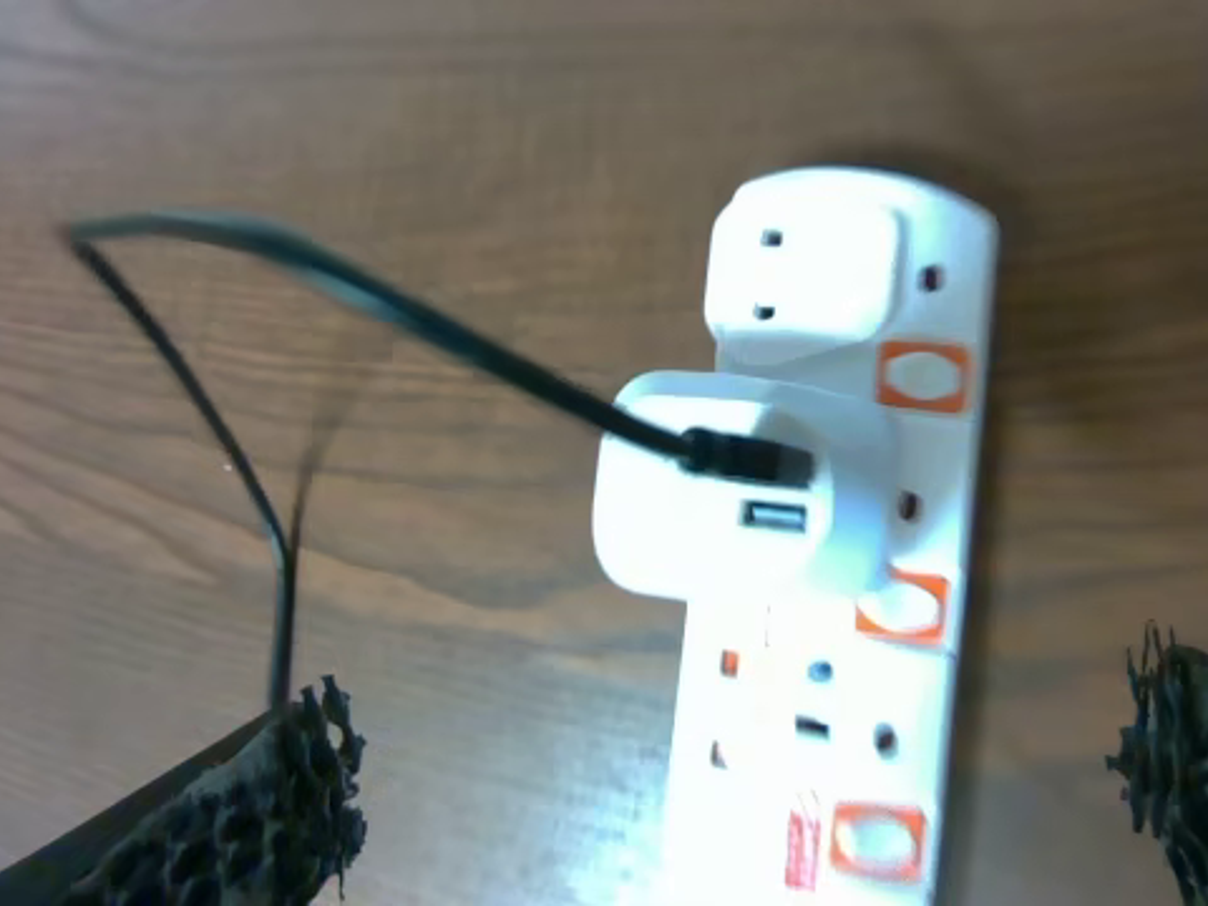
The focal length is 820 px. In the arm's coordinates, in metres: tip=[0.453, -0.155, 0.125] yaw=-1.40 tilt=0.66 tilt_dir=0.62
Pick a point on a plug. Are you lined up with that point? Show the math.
Plug: pixel (700, 537)
Where the gripper would land if lowered vertically: (853, 663)
Gap right in the picture ≈ -0.027 m
Gap up in the picture ≈ 0.029 m
Picture right, in the arm's axes = (cos(yaw), sin(yaw)) = (cos(-1.40), sin(-1.40)) = (0.170, -0.985)
Picture up, in the arm's axes = (-sin(yaw), cos(yaw)) = (0.985, 0.170)
Move = gap right · picture right + gap up · picture up = -0.027 · (0.170, -0.985) + 0.029 · (0.985, 0.170) = (0.024, 0.032) m
Target = tip + move = (0.453, -0.155) + (0.024, 0.032) = (0.477, -0.123) m
Length of the move = √(0.024² + 0.032²) = 0.040 m
Lined up (within 0.02 m)? 0.040 ≥ 0.02, so no
